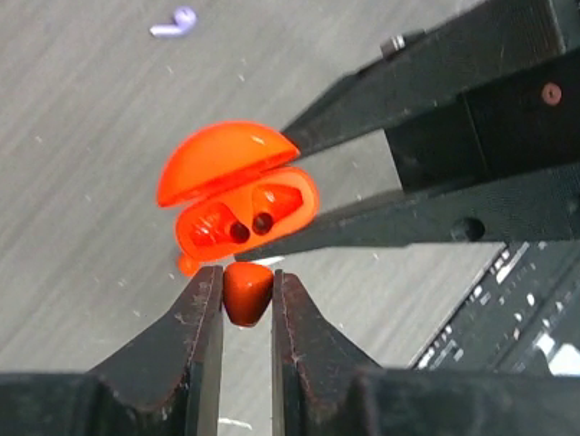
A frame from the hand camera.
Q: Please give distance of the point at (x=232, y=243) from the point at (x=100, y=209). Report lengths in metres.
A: 0.227
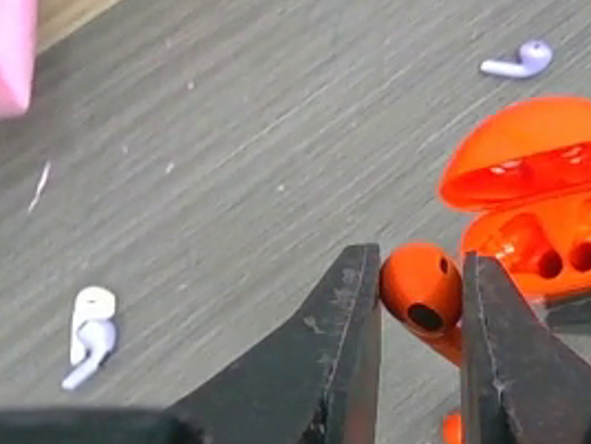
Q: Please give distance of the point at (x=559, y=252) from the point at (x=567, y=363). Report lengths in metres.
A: 0.095
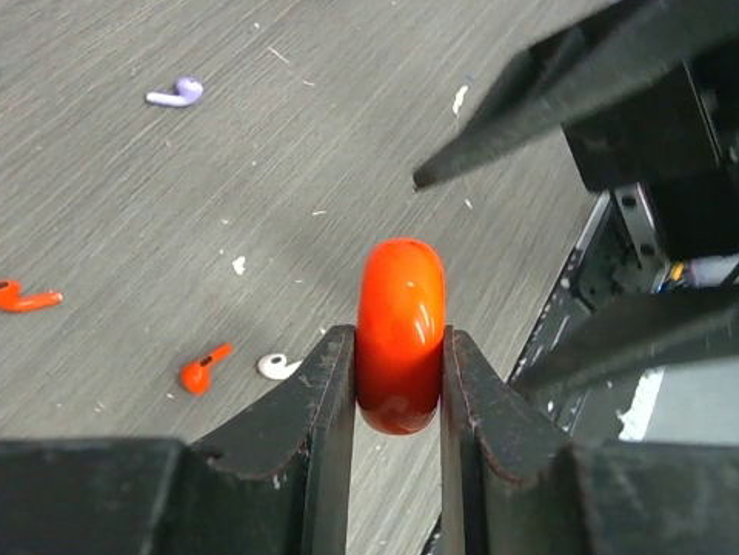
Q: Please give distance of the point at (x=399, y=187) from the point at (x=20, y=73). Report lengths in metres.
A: 0.234
